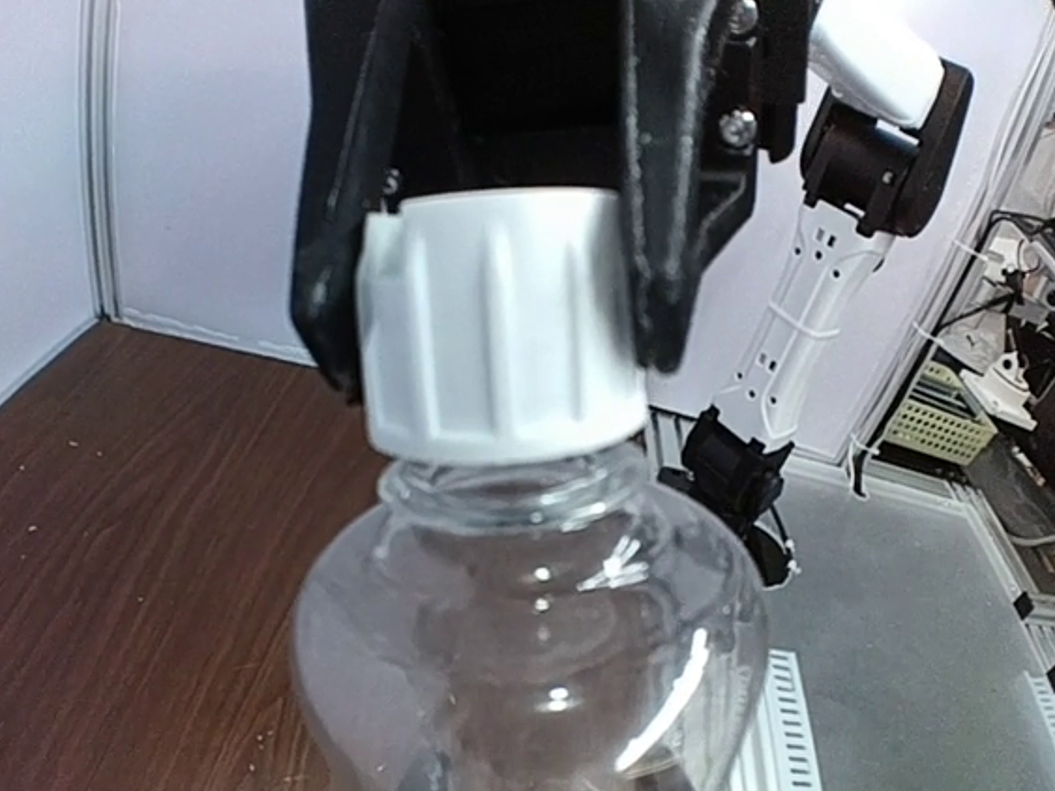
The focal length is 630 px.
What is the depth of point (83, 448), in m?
0.50
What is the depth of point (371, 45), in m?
0.07
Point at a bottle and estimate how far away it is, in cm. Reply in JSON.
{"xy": [531, 638], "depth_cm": 6.3}
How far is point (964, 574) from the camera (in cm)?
65.0
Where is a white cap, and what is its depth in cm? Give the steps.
Location: (493, 291)
Edges: (487, 191), (512, 463)
Apparent span = √((512 − 487)² + (463 − 191)²) = 273 px
Actual span ≈ 2.7 cm
Distance from the camera = focal length × actual span ÷ apparent span = 630 × 2.7 ÷ 273 = 6.2 cm
